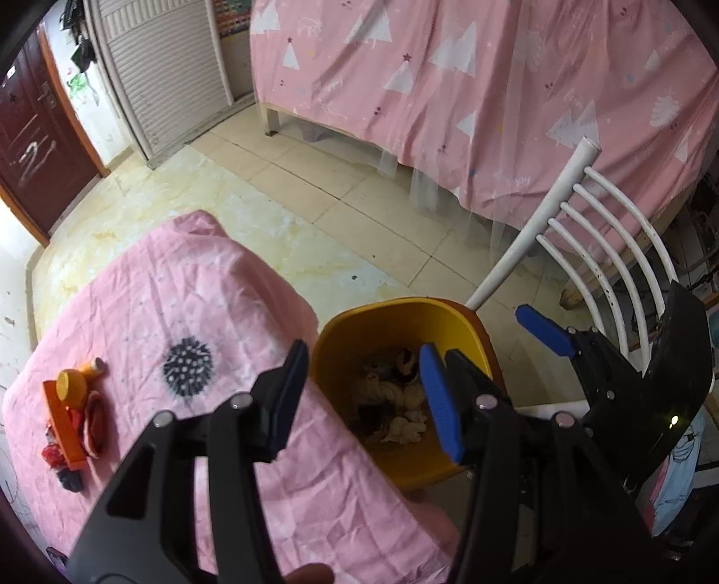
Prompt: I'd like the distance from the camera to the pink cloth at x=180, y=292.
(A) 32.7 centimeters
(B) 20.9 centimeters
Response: B

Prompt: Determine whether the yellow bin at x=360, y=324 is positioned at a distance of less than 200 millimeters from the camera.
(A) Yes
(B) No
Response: B

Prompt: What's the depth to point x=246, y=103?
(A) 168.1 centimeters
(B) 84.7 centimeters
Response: A

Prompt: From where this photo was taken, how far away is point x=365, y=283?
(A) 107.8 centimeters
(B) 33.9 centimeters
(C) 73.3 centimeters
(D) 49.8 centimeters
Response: A

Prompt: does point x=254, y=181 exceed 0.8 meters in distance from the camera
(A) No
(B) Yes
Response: B

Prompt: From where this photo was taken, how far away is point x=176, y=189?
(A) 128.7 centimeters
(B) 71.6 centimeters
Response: A

